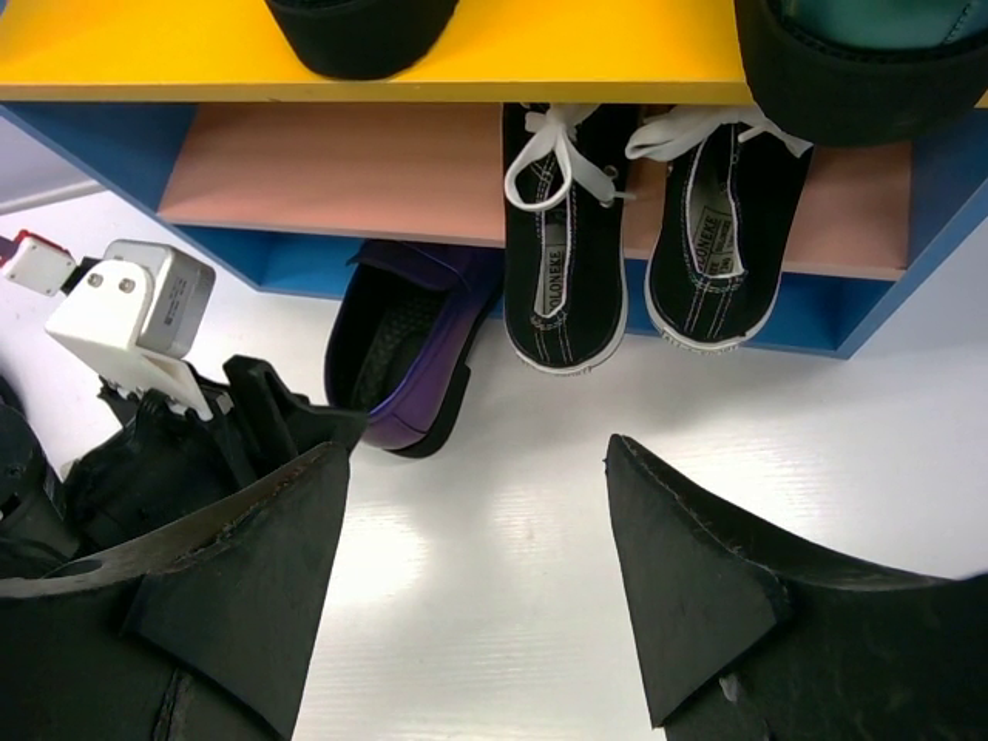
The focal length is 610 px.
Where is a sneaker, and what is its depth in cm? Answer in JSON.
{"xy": [564, 269], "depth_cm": 29.3}
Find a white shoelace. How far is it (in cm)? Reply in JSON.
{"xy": [553, 127], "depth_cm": 27.2}
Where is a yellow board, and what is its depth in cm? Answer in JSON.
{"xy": [67, 50], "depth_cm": 31.0}
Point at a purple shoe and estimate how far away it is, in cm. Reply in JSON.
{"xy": [420, 300], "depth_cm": 48.8}
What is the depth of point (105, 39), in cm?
30.4
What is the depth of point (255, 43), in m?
0.28
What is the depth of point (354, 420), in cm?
34.6
